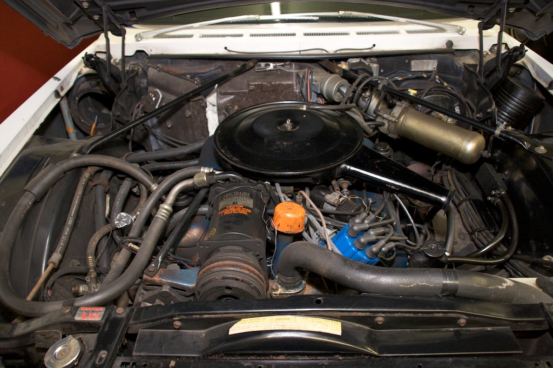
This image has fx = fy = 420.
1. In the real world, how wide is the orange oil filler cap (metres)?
0.070
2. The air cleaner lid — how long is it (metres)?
0.368
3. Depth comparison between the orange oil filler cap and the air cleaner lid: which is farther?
air cleaner lid
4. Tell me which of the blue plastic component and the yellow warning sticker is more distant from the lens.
blue plastic component
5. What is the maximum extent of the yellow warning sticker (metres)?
0.186
